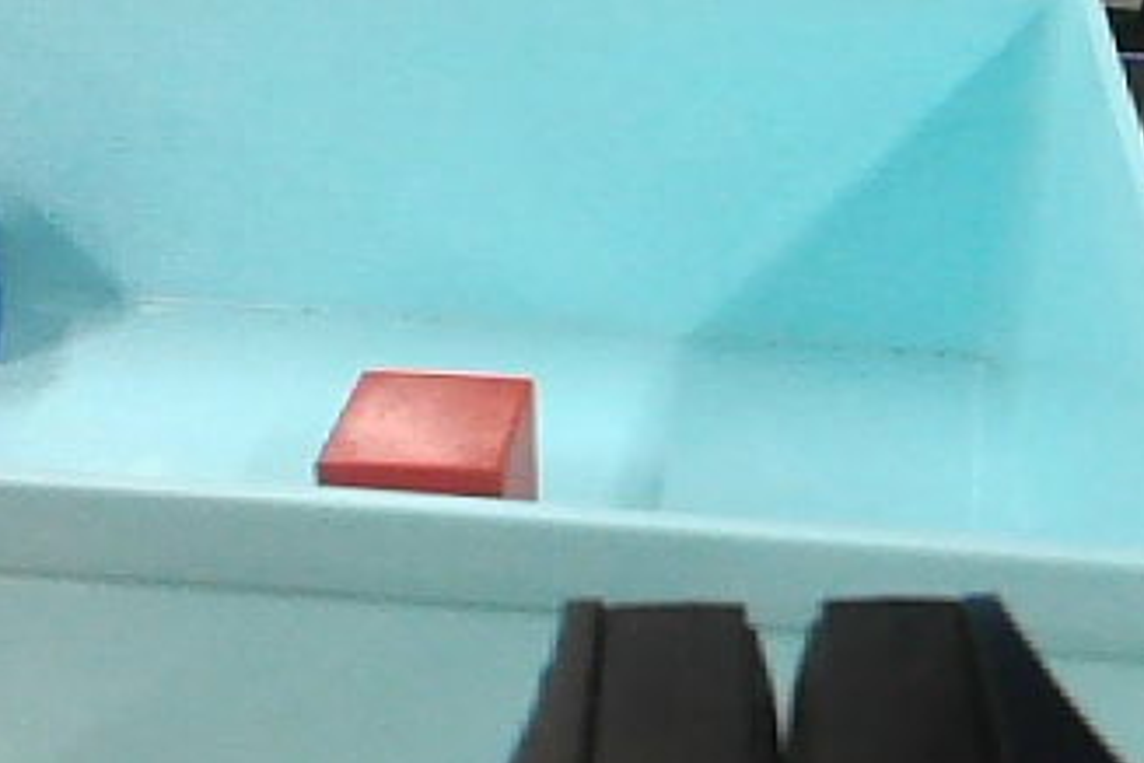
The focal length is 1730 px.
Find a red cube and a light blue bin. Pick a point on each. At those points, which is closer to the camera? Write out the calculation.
Red cube: pixel (414, 428), depth ≈ 30.8 cm
Light blue bin: pixel (820, 243), depth ≈ 42.3 cm
Compare the depths: 30.8 < 42.3
Closer: red cube
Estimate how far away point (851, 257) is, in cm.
42.4
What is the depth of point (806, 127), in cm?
41.2
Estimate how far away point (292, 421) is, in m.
0.392
